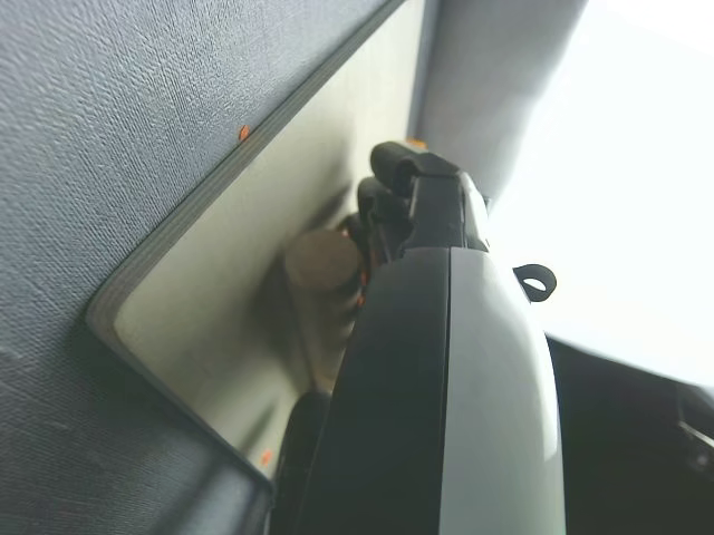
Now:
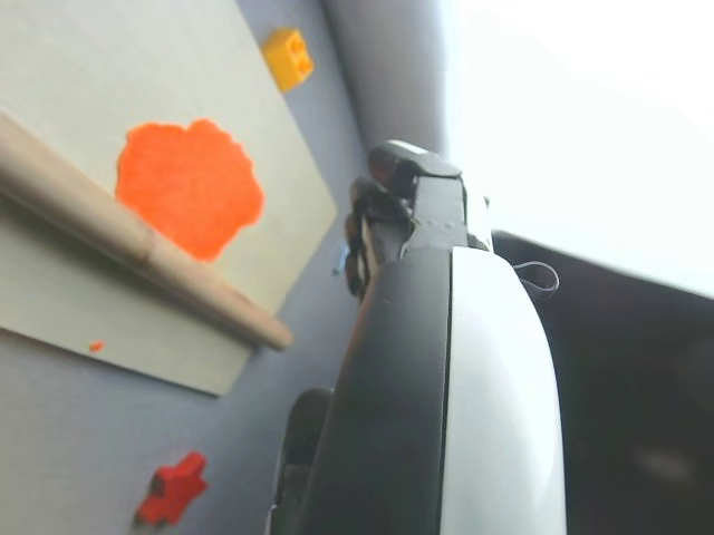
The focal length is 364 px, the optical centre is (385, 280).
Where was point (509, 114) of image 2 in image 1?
[541, 227]
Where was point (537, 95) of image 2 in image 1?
[569, 218]
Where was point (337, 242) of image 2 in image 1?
hidden
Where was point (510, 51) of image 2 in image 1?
[561, 186]
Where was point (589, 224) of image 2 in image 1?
[575, 314]
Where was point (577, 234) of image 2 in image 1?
[562, 321]
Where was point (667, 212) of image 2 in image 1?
[636, 309]
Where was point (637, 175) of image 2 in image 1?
[623, 282]
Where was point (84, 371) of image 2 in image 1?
[239, 490]
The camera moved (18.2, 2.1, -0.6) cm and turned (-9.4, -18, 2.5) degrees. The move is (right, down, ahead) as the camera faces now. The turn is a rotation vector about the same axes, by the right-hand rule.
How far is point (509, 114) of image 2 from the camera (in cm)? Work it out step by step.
In image 1: (541, 227)
Lens distortion: small
Corrected for the turn = (541, 227) rotated by (9.4, 18, -2.5) degrees = (711, 132)
Shift in x = 711 - 509 = 202 px
Pixels from centre = 711 - 385 = 326 px
Depth = (focal length · move right - pixels from centre · move ahead) / shift = (364 · 18.2 - 326 · (-0.6)) / 202 = (6624.8 - (-195.6)) / 202 = 6820.4 / 202 = 33.8 cm
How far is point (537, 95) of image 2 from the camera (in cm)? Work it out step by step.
In image 1: (569, 218)
Lens distortion: small
Corrected for the turn = (569, 218) rotated by (9.4, 18, -2.5) degrees = (758, 114)
Shift in x = 758 - 537 = 221 px
Pixels from centre = 758 - 385 = 373 px
Depth = (focal length · move right - pixels from centre · move ahead) / shift = (364 · 18.2 - 373 · (-0.6)) / 221 = (6624.8 - (-223.8)) / 221 = 6848.6 / 221 = 31.0 cm
